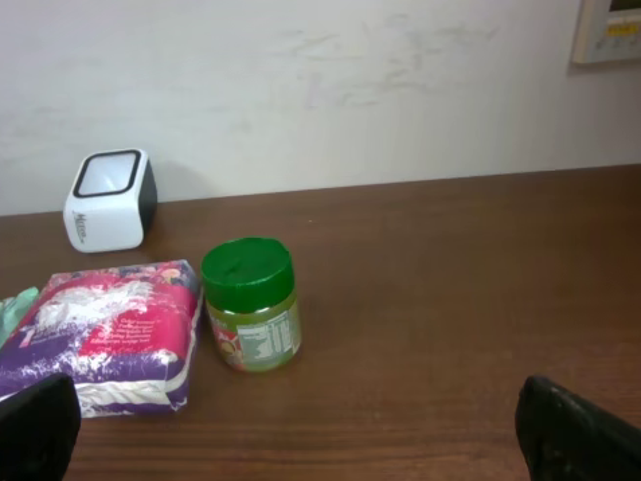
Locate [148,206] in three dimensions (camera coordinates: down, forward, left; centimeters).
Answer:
(-4.4, 54.5, 22.0)

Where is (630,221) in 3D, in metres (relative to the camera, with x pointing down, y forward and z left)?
(-0.021, 0.495, -0.339)

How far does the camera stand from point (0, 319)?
34.4 cm

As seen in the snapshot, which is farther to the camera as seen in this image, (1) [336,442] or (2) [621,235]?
(2) [621,235]

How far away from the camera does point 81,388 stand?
278 millimetres

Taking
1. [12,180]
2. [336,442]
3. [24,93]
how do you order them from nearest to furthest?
[336,442]
[24,93]
[12,180]

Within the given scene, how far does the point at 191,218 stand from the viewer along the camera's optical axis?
1.898ft

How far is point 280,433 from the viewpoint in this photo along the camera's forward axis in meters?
0.286

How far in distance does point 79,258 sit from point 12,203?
225 millimetres

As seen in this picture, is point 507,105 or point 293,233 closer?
point 293,233

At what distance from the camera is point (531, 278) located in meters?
0.415

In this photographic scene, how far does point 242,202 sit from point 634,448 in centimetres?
57.3

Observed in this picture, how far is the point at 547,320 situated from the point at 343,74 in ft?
1.214

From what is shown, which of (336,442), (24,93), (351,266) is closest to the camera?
(336,442)

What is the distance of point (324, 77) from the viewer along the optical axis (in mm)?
557

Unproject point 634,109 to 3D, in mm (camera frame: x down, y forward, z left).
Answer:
(-173, 597, -414)

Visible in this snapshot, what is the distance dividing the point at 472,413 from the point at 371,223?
275 mm

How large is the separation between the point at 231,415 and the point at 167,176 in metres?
0.412

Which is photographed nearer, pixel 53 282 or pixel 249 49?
pixel 53 282

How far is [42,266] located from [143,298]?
0.863 feet

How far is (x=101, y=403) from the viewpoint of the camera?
0.286 metres

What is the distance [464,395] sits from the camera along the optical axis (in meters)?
0.305

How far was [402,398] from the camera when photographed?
0.305 metres
